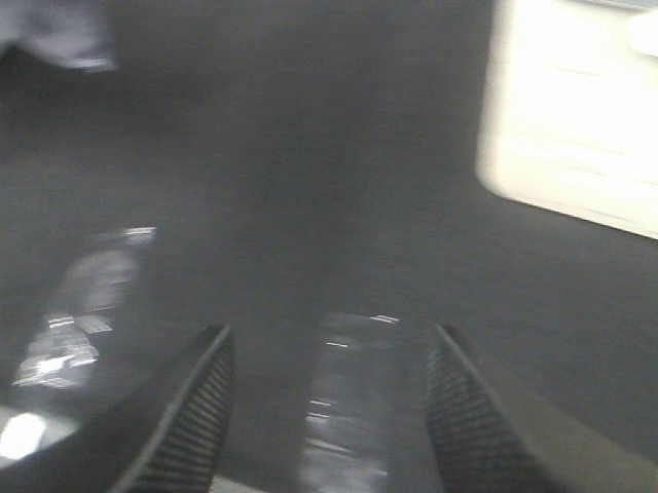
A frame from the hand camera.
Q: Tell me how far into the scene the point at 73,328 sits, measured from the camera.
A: About 39.6 centimetres.
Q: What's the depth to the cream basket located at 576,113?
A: About 34.5 centimetres.
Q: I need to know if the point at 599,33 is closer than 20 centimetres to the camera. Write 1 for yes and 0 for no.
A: 0
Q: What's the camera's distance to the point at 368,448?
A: About 33.1 centimetres.
